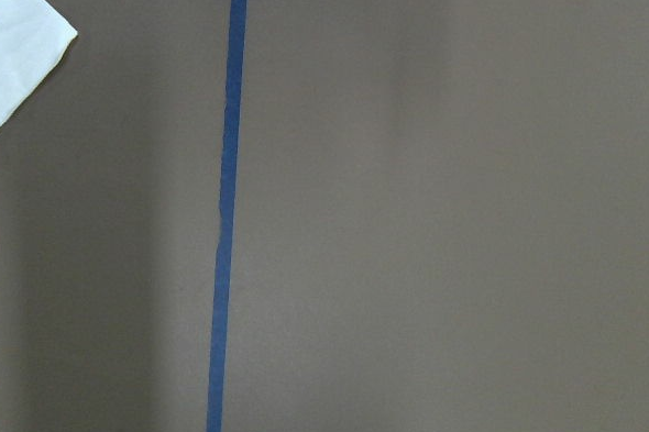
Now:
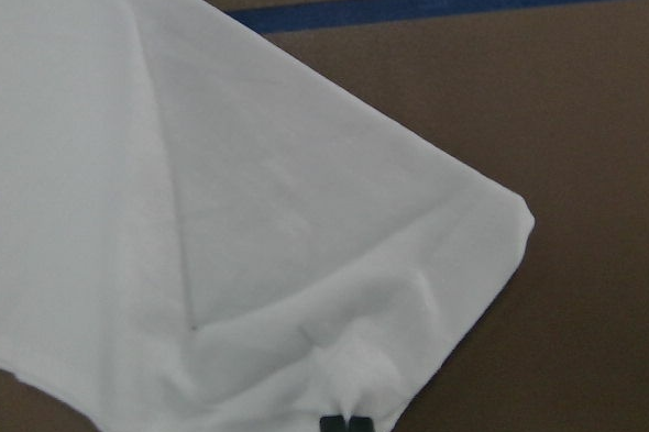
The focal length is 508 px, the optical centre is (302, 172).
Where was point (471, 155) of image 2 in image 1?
out of view
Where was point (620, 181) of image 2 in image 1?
[131, 24]
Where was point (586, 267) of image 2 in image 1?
[103, 67]
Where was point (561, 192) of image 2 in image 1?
[96, 24]
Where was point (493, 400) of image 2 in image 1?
[41, 126]
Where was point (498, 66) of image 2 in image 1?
out of view
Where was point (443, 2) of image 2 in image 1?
out of view
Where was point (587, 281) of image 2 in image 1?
[102, 74]
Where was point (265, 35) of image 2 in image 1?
out of view
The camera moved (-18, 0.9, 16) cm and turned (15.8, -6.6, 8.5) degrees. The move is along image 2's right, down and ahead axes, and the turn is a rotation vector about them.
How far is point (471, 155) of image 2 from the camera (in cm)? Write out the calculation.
In image 1: out of view, so can't triangulate
Depth by eye ≈ 17.3 cm
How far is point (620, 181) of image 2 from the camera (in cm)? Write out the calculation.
In image 1: (131, 24)
Lens distortion: small
Corrected for the turn = (131, 24) rotated by (-15.8, 6.6, -8.5) degrees = (190, 191)
Shift in x = 190 − 620 = -430 px
Pixels from centre = 190 − 302 = -112 px
Depth = (focal length × move right − pixels from centre × move ahead) / shift = (508 × (-18) − (-112) × 16) / (-430) = (-9144 − (-1792)) / (-430) = -7352 / (-430) = 17.1 cm
